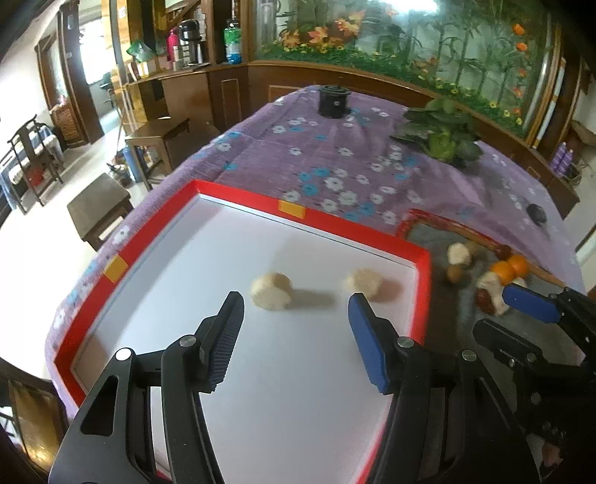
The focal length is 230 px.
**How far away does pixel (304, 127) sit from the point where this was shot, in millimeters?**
Roughly 380 mm from the viewpoint.

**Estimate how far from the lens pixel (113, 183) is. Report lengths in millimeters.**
700 mm from the camera.

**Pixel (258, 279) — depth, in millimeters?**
163 mm.

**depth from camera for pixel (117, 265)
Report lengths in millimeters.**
Roughly 171 mm from the viewpoint.

